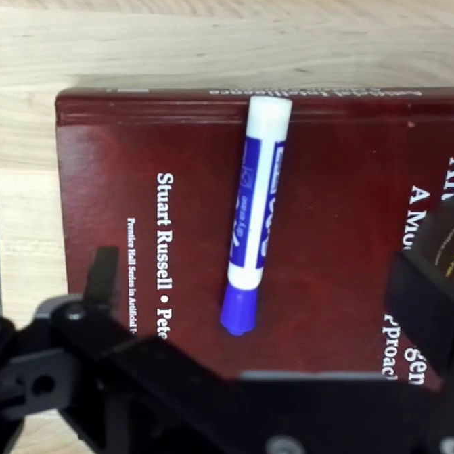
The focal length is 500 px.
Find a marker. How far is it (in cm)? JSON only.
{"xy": [268, 119], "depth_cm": 22.0}
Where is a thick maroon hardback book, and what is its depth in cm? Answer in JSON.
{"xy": [392, 146], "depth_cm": 24.2}
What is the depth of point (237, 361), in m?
0.28
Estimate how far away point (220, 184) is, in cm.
24.6
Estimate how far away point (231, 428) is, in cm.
7.2
